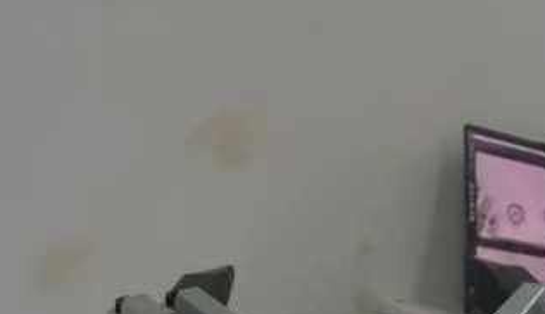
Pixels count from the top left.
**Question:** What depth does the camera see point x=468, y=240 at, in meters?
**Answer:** It's 0.729 meters away.

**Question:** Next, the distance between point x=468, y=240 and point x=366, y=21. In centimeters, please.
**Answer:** roughly 32.8 centimeters

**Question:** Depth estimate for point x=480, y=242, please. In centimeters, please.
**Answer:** 73.5 centimeters, roughly.

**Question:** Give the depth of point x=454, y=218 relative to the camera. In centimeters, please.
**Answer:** Looks like 80.7 centimeters.

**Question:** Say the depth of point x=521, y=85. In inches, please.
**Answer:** 33.1 inches, roughly.

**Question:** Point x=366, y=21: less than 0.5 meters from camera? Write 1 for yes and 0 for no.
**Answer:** 0

